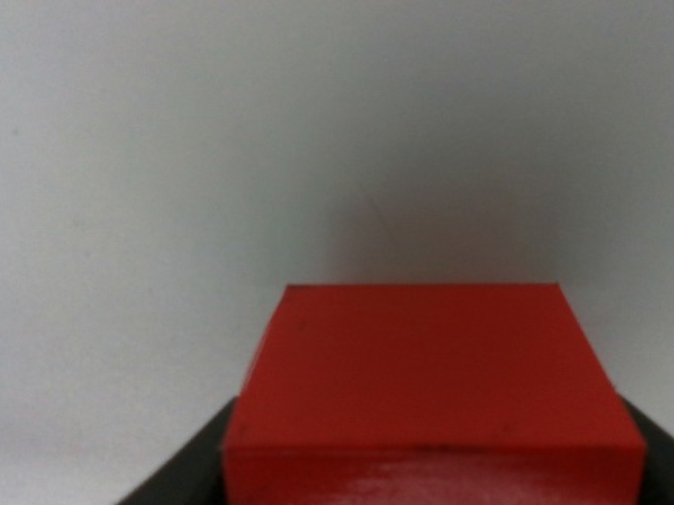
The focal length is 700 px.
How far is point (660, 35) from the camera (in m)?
0.12
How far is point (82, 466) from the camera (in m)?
0.15
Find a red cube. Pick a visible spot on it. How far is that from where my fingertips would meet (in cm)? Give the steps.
Where the fingertips would meet: pixel (430, 475), depth: about 11.9 cm
Red cube: pixel (433, 443), depth: about 8.5 cm
Ahead = object depth - fingertip depth = 8.5 - 11.9 = -3.4 cm
Right of the fingertips: about -0.2 cm
Down from the fingertips: about -1.3 cm
Straight-line distance = sqrt(ahead^2 + right^2 + down^2) = sqrt((-3.4)^2 + (-0.2)^2 + (-1.3)^2) = 3.6 cm
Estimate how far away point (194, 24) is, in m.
0.12
